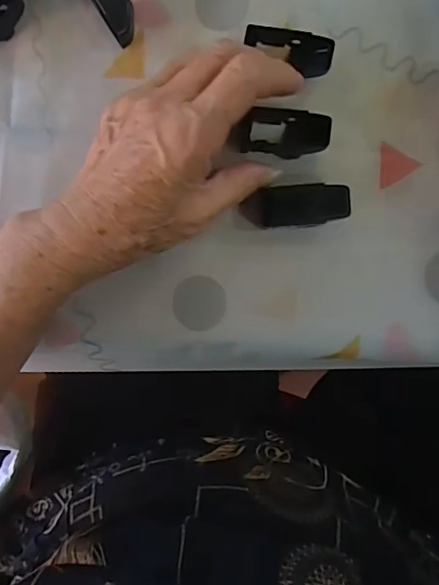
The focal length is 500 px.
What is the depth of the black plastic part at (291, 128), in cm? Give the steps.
Endpoints: (234, 128), (330, 139)
Real size: about 5.6 cm
Size in pixels = sqrt((330 - 234)^2 + (139 - 128)^2) = 97 px
Distance = focal length * real size / size in pixels = 500 * 5.6 / 97 = 28.9 cm
